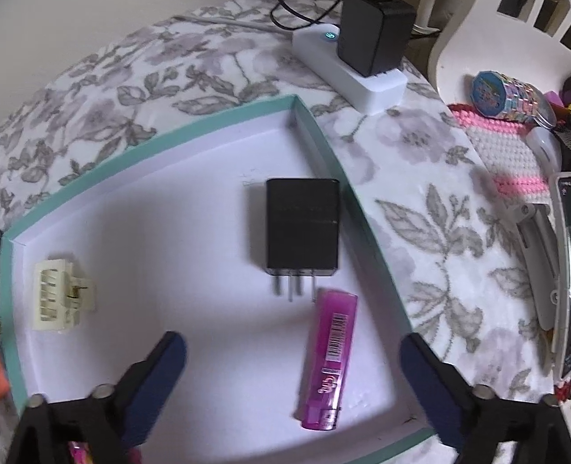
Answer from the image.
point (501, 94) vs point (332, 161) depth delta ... 0.028 m
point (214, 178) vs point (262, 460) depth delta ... 0.065 m
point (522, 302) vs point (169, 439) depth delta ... 0.022 m
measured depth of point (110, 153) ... 0.207 m
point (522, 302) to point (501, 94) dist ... 0.205 m
